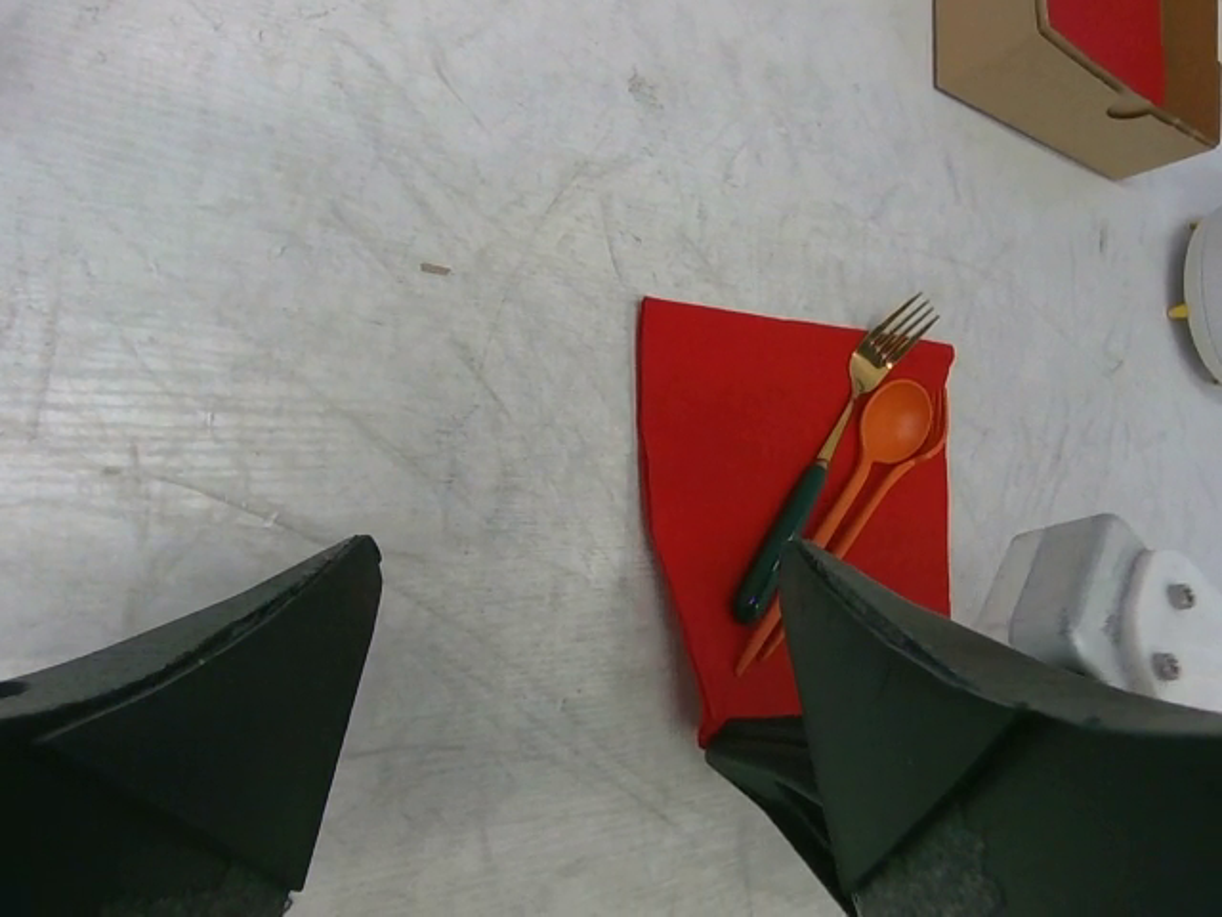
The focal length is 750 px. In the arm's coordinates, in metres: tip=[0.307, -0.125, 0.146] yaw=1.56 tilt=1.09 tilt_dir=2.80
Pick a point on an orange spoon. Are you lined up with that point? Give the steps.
Orange spoon: pixel (898, 419)
Spot straight below the gripper: (398, 547)
Gap right in the picture ≈ 0.247 m
Gap up in the picture ≈ 0.068 m
Picture right, in the arm's axes = (cos(yaw), sin(yaw)) = (cos(1.56), sin(1.56)) = (0.011, 1.000)
Picture up, in the arm's axes = (-sin(yaw), cos(yaw)) = (-1.000, 0.011)
Move = gap right × picture right + gap up × picture up = 0.247 × (0.011, 1.000) + 0.068 × (-1.000, 0.011) = (-0.065, 0.248) m
New position = tip + move = (0.307, -0.125) + (-0.065, 0.248) = (0.242, 0.123) m
Distance to move = √((-0.065)² + 0.248²) = 0.256 m
Lined up (within 0.02 m)? 0.256 ≥ 0.02, so no
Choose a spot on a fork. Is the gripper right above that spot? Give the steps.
Fork: pixel (905, 325)
Spot straight below the gripper: (398, 547)
Gap right in the picture ≈ 0.264 m
Gap up in the picture ≈ 0.121 m
Picture right, in the arm's axes = (cos(yaw), sin(yaw)) = (cos(1.56), sin(1.56)) = (0.011, 1.000)
Picture up, in the arm's axes = (-sin(yaw), cos(yaw)) = (-1.000, 0.011)
Move = gap right × picture right + gap up × picture up = 0.264 × (0.011, 1.000) + 0.121 × (-1.000, 0.011) = (-0.118, 0.265) m
New position = tip + move = (0.307, -0.125) + (-0.118, 0.265) = (0.189, 0.140) m
Distance to move = √((-0.118)² + 0.265²) = 0.290 m
Lined up (within 0.02 m)? 0.290 ≥ 0.02, so no
